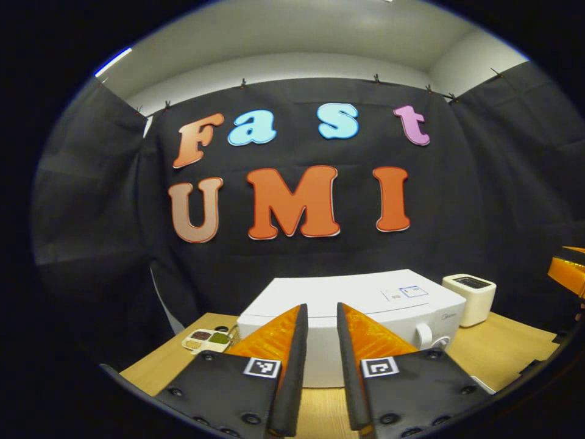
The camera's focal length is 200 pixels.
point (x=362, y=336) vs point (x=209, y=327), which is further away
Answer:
point (x=209, y=327)
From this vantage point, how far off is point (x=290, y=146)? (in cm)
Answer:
78.2
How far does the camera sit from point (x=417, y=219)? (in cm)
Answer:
69.6
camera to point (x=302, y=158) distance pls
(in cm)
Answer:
76.9
